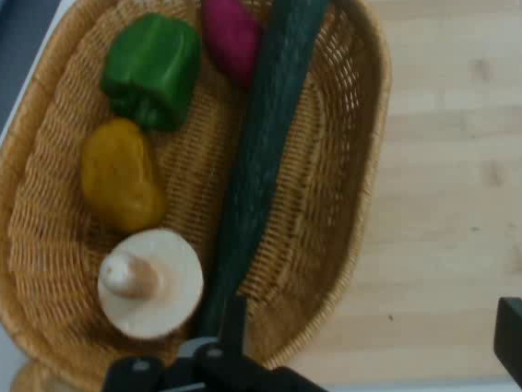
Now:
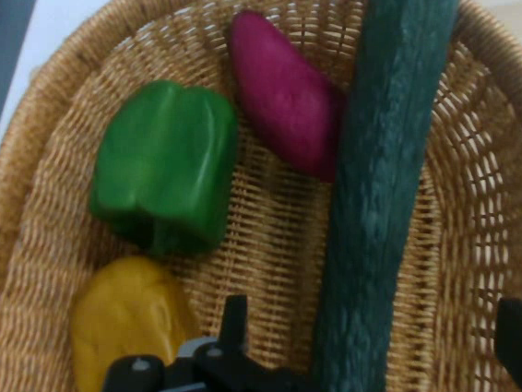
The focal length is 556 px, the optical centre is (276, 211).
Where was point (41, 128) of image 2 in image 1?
[76, 34]
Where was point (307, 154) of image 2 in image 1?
[242, 69]
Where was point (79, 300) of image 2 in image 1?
[87, 137]
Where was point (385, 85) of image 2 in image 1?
[285, 19]
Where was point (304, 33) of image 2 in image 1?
[252, 0]
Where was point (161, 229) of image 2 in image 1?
[144, 101]
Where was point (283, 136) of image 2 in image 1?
[228, 57]
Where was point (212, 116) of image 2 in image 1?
[183, 36]
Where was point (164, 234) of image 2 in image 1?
[145, 107]
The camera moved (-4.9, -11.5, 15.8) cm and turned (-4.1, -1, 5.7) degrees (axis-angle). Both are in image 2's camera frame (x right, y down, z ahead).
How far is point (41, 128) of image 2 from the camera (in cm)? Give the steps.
In image 1: (76, 34)
Lens distortion: small
Without the rotation = (76, 34) rotated by (4.1, 1, -5.7) degrees = (63, 11)
Disparity in y = 11 − 128 = -117 px
Pixels from centre = 11 − 211 = -200 px
Depth = (focal length × move down − pixels from centre × move ahead) ÷ disparity = (556 × (-11.5) − (-200) × 15.8) ÷ (-117) = (-6394 − (-3160)) ÷ (-117) = -3234 ÷ (-117) = 27.6 cm
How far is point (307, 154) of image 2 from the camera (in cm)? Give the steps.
In image 1: (242, 69)
Lens distortion: small
Without the rotation = (242, 69) rotated by (4.1, 1, -5.7) degrees = (235, 30)
Disparity in y = 30 − 154 = -124 px
Pixels from centre = 30 − 211 = -181 px
Depth = (focal length × move down − pixels from centre × move ahead) ÷ disparity = (556 × (-11.5) − (-181) × 15.8) ÷ (-124) = (-6394 − (-2859.8)) ÷ (-124) = -3534.2 ÷ (-124) = 28.5 cm
